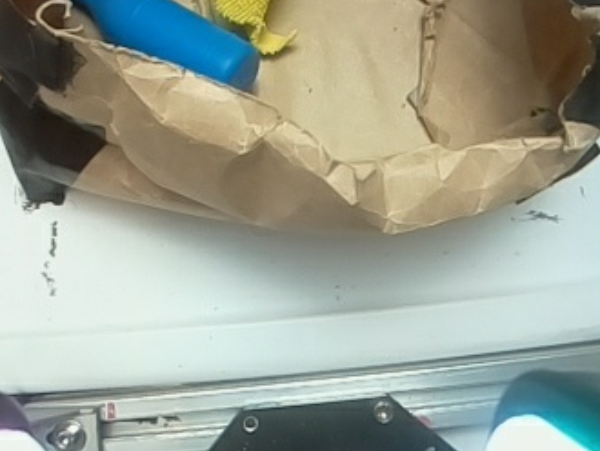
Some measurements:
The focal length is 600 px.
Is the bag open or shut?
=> open
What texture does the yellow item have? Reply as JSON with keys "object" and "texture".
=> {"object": "yellow item", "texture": "bumpy, woven-looking"}
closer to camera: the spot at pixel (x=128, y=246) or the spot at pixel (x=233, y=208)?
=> The spot at pixel (x=233, y=208) is closest.
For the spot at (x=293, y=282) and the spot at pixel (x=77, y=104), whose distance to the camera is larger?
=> The spot at (x=293, y=282) is deeper.
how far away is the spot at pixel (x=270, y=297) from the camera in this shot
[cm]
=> The depth is 28.7 centimetres.
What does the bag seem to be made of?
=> brown paper
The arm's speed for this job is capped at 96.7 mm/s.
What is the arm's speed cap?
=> 96.7 mm/s
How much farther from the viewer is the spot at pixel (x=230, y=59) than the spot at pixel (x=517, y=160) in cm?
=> My estimate is 6.8 centimetres.
